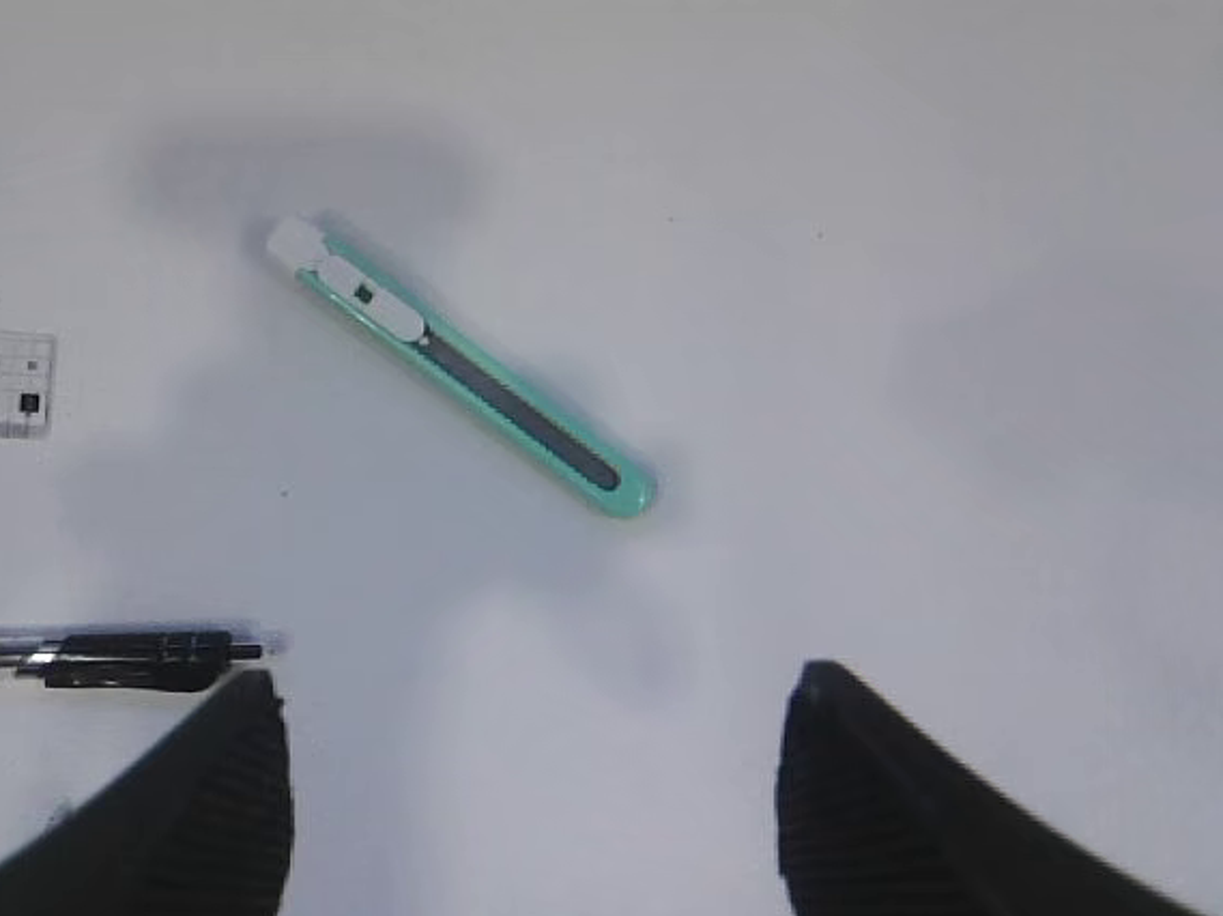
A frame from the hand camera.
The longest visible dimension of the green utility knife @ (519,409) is 12.7 cm.
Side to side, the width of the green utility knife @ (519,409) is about 1.6 cm.
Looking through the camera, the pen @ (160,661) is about 28.0 cm away.
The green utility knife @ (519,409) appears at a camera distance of 29.2 cm.
